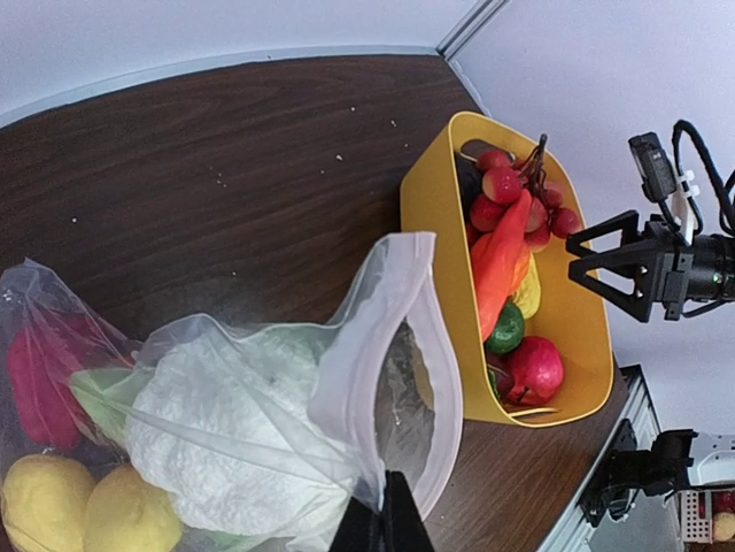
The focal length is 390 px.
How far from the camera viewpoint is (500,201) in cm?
36.3

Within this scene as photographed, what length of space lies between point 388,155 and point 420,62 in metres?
0.245

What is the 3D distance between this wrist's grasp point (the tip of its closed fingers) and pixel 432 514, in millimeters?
304

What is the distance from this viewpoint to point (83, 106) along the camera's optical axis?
0.922 ft

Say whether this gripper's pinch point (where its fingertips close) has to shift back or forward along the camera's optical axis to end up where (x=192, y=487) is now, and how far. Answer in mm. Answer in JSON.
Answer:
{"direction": "forward", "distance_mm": 109}

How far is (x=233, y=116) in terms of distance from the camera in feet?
1.191

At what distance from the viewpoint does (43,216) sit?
0.242 metres

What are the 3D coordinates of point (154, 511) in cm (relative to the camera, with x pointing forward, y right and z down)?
(19.7, -14.7, 14.7)

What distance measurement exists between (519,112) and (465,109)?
110 mm

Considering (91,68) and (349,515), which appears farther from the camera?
(91,68)

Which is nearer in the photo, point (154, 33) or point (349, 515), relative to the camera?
point (349, 515)

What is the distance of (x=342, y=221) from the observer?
390mm

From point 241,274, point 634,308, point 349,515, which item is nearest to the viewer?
point 349,515

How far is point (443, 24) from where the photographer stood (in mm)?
557

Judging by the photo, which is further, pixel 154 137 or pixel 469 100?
pixel 469 100

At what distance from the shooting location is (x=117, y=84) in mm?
307

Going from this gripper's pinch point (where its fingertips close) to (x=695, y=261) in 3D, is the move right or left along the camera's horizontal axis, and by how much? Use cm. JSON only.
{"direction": "right", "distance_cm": 25.9}

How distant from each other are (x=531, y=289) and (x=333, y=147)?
0.285 metres

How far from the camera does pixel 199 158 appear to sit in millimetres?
331

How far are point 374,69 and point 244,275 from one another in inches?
14.48

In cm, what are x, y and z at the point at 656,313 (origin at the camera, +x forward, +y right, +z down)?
(55.8, 49.2, 4.5)

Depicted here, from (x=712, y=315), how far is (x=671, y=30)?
453mm

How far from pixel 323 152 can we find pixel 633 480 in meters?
0.619

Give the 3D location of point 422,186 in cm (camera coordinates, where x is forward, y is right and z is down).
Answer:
(37.1, 4.5, -10.0)

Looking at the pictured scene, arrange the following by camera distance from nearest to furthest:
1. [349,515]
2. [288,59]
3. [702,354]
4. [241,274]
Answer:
[349,515] < [241,274] < [288,59] < [702,354]

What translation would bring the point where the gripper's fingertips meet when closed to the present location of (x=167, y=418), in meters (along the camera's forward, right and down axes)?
(0.130, -0.142, 0.034)

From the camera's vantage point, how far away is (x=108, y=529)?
0.176 metres
